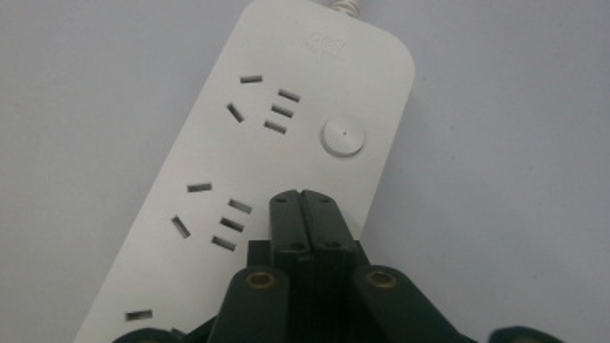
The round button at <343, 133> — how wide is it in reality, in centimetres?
~1.4 centimetres

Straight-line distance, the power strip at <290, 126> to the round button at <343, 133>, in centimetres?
~1.8 centimetres

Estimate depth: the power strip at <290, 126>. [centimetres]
~12.0 centimetres

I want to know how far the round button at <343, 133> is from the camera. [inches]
~4.7 inches

